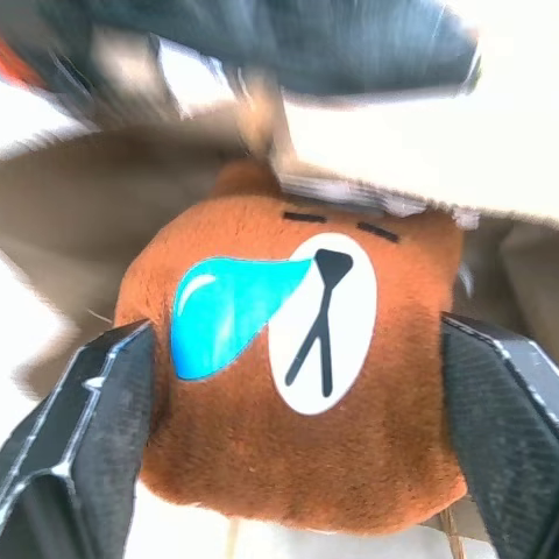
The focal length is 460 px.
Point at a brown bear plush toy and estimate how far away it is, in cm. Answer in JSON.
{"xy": [295, 311], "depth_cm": 9.6}
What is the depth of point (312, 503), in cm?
8.8
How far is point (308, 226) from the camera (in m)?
0.10
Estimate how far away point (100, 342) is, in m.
0.08
